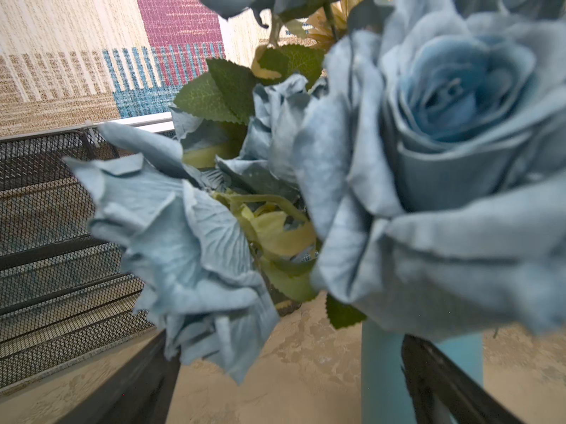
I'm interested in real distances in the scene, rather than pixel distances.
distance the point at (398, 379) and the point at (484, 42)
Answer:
17.4 cm
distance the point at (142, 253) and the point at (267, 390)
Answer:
35.6 cm
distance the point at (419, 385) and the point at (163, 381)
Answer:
9.0 cm
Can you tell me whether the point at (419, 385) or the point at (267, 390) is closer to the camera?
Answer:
The point at (419, 385)
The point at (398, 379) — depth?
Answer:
15.3 cm
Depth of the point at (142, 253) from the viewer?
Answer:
6.9 cm
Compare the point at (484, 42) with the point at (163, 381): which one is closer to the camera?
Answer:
The point at (484, 42)
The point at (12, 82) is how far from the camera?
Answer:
36.0 cm
